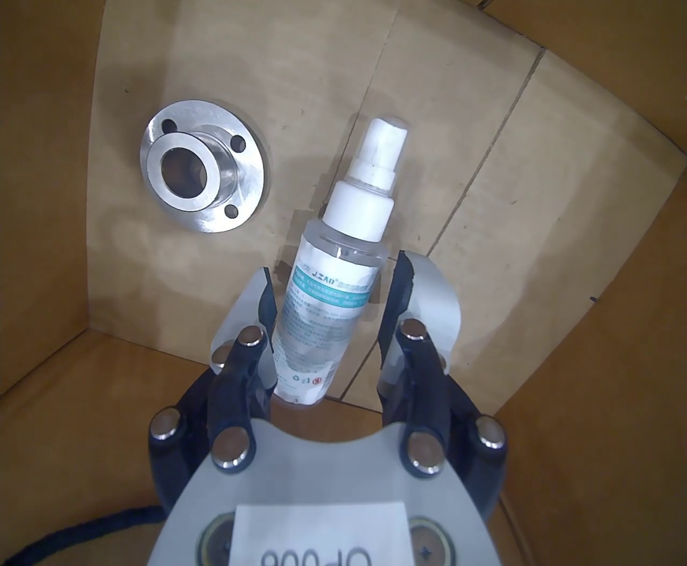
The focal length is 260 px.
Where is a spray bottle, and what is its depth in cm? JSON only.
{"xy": [342, 254], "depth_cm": 10.0}
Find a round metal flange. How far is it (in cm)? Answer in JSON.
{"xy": [187, 134], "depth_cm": 9.6}
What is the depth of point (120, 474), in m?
0.104
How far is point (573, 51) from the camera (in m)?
0.090
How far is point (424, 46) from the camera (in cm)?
9.9
